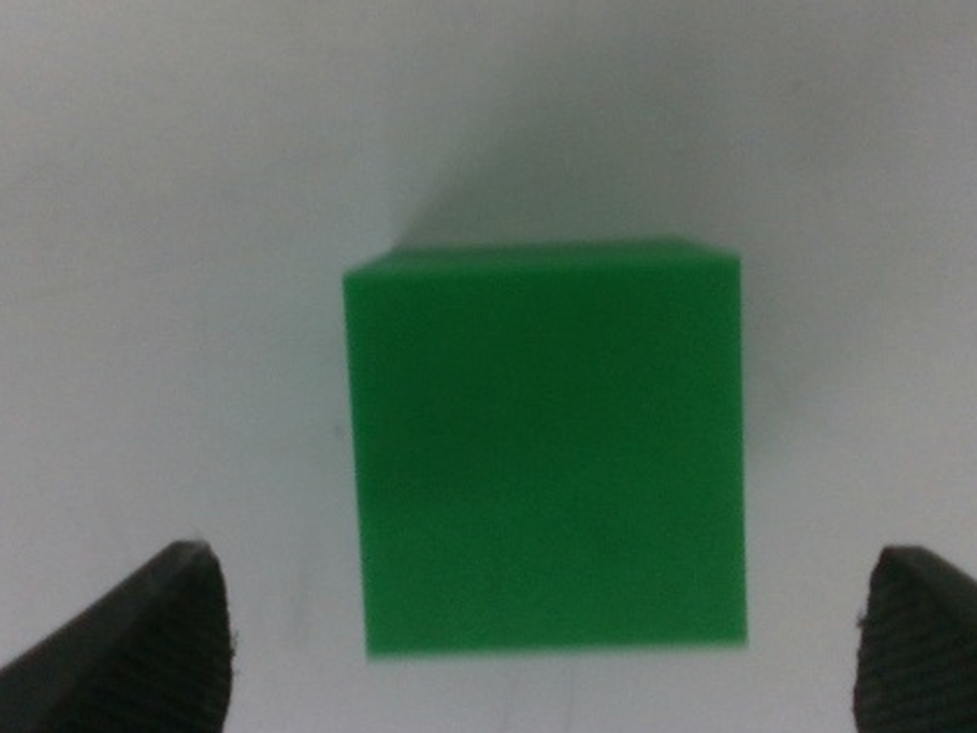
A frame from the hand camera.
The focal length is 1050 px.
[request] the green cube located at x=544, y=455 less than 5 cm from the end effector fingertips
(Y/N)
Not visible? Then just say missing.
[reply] Y
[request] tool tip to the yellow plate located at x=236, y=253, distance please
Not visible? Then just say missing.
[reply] missing
